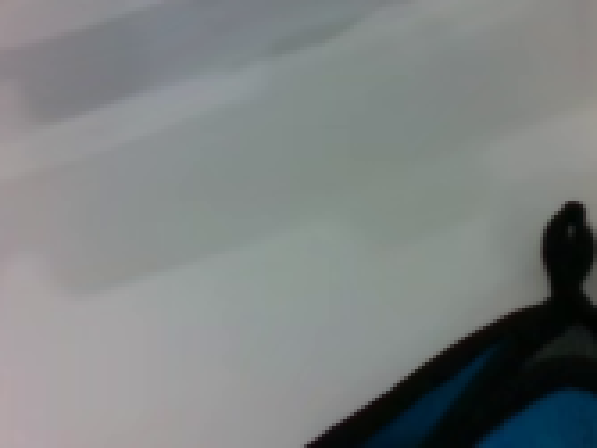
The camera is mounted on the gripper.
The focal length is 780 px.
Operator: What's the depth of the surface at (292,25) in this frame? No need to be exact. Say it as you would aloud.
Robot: thirty-three centimetres
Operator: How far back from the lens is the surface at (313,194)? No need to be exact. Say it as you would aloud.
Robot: twenty-seven centimetres
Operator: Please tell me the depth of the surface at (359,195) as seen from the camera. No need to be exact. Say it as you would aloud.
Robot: twenty-seven centimetres
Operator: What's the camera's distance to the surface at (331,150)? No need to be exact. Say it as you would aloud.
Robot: twenty-eight centimetres
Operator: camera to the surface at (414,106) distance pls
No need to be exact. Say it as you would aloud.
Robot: twenty-nine centimetres
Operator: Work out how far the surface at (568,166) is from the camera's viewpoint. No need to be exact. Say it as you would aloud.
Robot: twenty-five centimetres
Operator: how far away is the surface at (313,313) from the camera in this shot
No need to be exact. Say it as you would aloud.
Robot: twenty-five centimetres
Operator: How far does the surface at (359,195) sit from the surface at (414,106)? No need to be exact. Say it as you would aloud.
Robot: four centimetres
